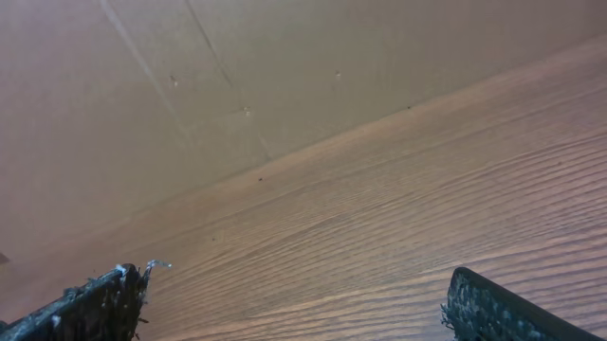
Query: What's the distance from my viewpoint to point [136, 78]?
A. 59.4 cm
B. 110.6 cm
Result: A. 59.4 cm
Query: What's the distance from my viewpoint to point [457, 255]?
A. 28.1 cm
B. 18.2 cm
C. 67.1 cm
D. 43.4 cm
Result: A. 28.1 cm
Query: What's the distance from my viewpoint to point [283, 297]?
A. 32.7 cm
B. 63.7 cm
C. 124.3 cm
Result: A. 32.7 cm
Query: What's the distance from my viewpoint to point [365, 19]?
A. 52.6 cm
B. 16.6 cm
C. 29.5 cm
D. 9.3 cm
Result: A. 52.6 cm
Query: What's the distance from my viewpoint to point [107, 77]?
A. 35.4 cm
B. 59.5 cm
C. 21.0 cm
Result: B. 59.5 cm
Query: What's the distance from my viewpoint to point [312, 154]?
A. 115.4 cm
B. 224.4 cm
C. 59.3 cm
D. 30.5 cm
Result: C. 59.3 cm
